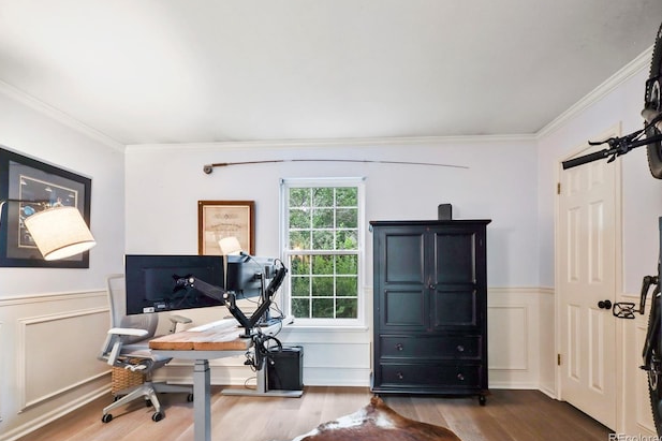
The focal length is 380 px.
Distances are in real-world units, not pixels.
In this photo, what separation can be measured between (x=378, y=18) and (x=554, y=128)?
7.86 feet

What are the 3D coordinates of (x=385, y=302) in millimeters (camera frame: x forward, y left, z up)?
(3414, -494, -735)

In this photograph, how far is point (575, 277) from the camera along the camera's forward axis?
317cm

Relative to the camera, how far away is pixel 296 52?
2240 millimetres

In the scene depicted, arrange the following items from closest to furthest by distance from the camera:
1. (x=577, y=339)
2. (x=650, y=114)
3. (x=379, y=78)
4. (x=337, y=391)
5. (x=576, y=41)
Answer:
(x=650, y=114) → (x=576, y=41) → (x=379, y=78) → (x=577, y=339) → (x=337, y=391)

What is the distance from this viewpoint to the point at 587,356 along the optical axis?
2969 millimetres

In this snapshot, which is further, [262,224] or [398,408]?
[262,224]

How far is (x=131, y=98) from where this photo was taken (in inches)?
115

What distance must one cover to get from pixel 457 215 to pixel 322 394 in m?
2.20

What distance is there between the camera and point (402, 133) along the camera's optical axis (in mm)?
3800

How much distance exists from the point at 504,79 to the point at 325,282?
255 cm

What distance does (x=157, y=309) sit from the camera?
7.10 feet

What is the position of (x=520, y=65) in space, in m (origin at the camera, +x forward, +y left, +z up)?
(2.40, -1.21, 0.99)

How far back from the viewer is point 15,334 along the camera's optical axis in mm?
2761

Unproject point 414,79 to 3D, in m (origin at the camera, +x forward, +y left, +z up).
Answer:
(2.61, -0.58, 0.97)

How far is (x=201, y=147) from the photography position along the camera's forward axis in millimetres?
4124

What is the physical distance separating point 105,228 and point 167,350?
2280 millimetres

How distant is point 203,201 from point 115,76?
169 centimetres

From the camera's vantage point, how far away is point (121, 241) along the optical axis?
13.3 feet

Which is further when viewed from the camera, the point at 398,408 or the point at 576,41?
the point at 398,408

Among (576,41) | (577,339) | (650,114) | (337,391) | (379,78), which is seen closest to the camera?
(650,114)

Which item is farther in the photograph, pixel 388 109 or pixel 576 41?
pixel 388 109

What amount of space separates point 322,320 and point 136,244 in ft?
7.06
